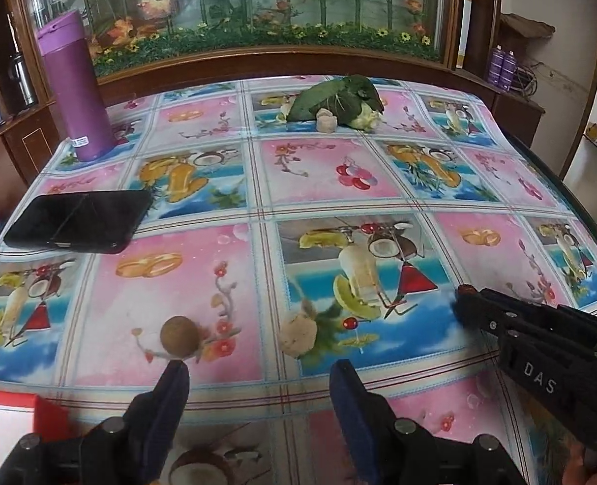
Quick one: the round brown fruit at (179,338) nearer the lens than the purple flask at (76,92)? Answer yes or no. Yes.
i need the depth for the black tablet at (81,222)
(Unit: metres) It's 0.223 m away.
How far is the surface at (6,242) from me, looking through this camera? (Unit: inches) Maybe 8.1 in.
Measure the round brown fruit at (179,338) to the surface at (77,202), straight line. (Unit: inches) roughly 8.0 in
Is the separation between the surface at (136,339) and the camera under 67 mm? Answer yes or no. No.
